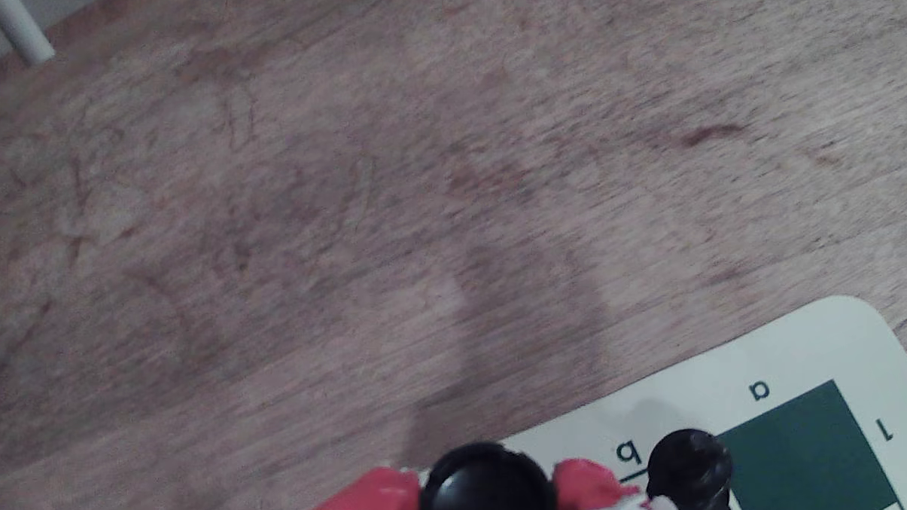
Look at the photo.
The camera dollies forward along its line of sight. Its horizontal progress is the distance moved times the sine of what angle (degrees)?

36

